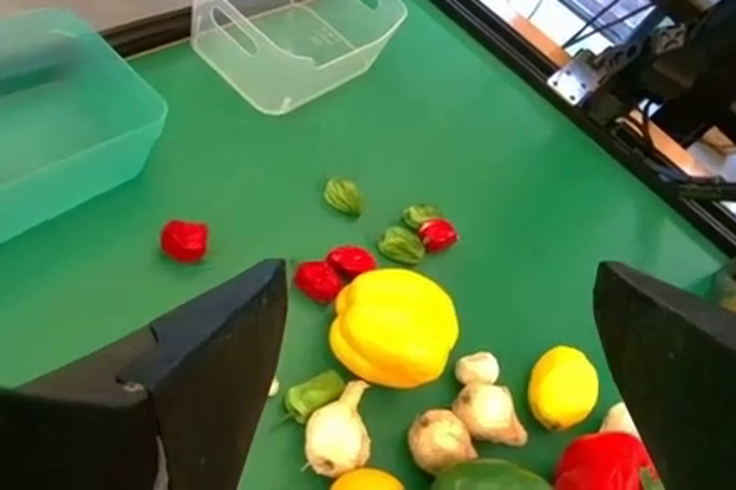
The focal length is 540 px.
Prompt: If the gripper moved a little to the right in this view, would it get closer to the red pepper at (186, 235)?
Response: no

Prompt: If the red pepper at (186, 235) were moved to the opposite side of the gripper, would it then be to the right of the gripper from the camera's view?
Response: yes

